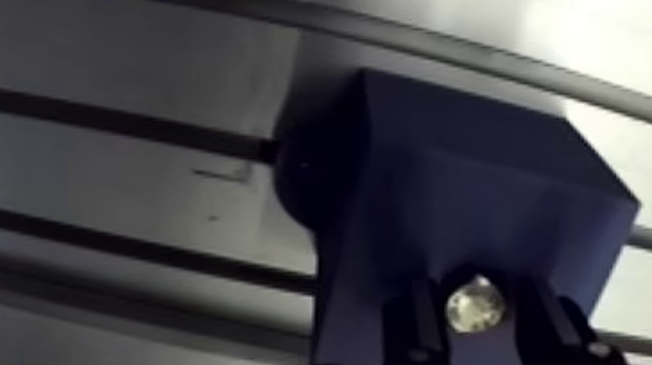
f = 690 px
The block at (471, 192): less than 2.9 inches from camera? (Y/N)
N
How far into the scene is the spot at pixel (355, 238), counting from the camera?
The depth is 17.3 centimeters.
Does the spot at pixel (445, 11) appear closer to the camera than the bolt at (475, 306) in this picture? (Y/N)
N
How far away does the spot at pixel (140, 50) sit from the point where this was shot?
It's roughly 22.6 centimeters from the lens.
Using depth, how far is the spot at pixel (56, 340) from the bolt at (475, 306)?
I get 17.8 centimeters.
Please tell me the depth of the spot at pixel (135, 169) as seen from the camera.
It's 24.4 centimeters away.
